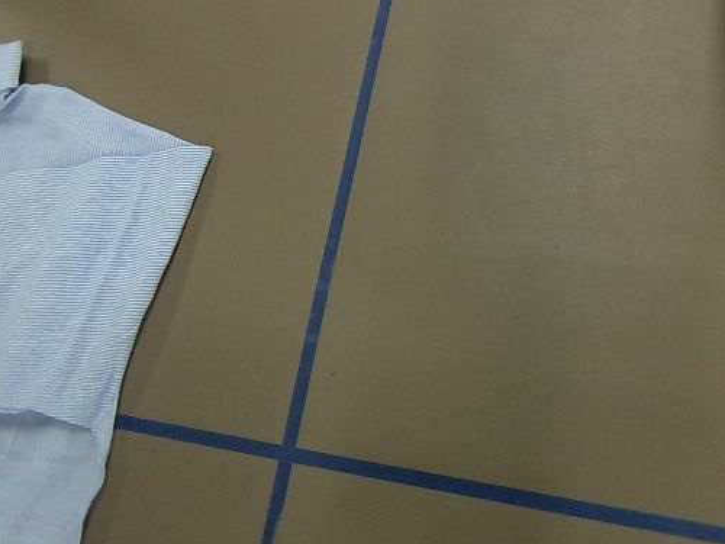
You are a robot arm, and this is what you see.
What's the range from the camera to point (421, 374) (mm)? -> 442 mm.
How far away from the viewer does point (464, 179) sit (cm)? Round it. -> 48 cm.
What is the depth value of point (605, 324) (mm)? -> 426 mm.
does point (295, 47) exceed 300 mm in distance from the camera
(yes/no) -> Yes.
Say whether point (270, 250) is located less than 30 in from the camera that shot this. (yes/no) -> Yes.
